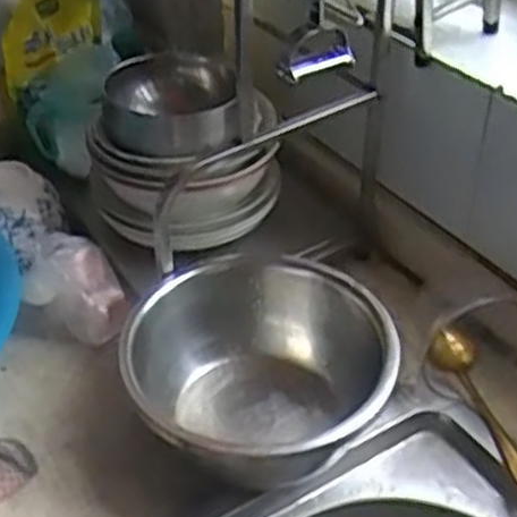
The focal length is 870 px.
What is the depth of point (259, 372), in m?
0.606
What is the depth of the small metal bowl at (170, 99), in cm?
78.3
